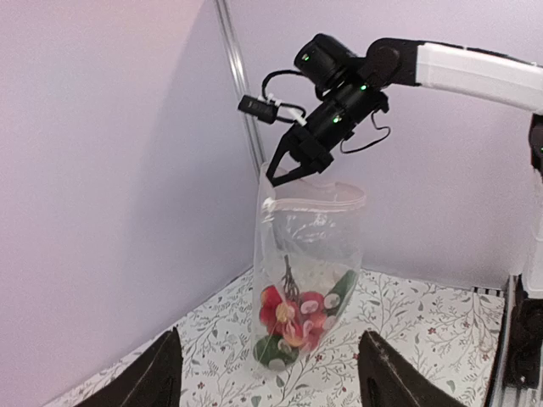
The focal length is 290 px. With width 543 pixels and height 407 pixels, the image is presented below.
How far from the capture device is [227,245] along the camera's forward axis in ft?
2.792

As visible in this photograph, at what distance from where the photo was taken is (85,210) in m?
0.547

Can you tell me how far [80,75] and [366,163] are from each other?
0.710 metres

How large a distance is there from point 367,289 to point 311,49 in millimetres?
553

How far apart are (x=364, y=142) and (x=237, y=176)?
1.276ft

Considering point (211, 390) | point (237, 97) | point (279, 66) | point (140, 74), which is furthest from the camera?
point (237, 97)

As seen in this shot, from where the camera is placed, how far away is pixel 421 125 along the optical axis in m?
0.565

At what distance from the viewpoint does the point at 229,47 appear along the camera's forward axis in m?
0.797

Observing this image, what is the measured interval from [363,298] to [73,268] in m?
0.669

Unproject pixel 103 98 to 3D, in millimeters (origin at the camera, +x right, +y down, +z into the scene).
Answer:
(-377, -230, 556)

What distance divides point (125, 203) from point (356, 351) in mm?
595

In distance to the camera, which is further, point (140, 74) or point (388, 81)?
point (140, 74)

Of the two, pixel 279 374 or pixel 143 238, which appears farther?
pixel 143 238

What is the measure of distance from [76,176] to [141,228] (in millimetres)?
201

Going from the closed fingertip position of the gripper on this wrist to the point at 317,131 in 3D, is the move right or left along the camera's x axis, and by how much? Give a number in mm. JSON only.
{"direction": "right", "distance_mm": 63}

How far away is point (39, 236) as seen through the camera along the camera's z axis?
47.1 cm

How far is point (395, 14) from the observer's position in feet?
1.625

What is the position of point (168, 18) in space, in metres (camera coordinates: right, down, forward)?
(-0.272, -0.492, 0.644)

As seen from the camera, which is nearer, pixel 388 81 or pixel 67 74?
pixel 388 81

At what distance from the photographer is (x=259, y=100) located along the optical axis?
0.374 meters

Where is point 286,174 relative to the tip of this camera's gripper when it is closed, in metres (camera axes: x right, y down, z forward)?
(0.024, -0.089, 0.318)

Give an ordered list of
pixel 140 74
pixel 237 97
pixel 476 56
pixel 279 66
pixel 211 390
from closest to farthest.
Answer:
pixel 476 56, pixel 211 390, pixel 140 74, pixel 279 66, pixel 237 97

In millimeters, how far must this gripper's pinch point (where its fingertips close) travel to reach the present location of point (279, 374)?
486

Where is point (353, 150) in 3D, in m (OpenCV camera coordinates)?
(0.211, -0.125, 0.699)

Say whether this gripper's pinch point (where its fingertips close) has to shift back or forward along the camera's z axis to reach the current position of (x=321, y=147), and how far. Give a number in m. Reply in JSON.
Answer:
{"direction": "forward", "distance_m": 0.264}

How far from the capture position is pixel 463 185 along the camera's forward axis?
0.547 meters

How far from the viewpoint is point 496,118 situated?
448mm
